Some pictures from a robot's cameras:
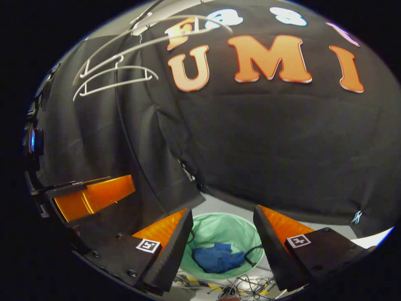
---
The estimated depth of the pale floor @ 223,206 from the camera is 120.2 cm.
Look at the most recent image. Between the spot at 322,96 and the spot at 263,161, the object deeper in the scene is the spot at 263,161.
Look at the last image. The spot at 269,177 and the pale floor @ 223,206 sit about 63.2 cm from each other.
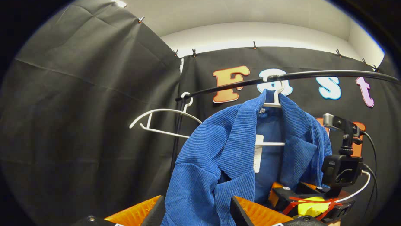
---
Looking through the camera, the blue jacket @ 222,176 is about 23.2 cm away.
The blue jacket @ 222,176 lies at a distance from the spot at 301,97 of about 78.6 cm.
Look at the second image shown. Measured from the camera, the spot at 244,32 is 150.7 cm away.
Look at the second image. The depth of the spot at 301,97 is 69.1 cm.
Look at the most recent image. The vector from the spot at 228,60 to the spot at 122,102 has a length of 82.3 cm.
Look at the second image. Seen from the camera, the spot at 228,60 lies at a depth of 100.6 cm.
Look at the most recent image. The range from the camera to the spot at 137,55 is 71.5 cm.
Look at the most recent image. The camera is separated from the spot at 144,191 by 67.5 cm.
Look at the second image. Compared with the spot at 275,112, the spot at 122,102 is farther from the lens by 34.1 cm.
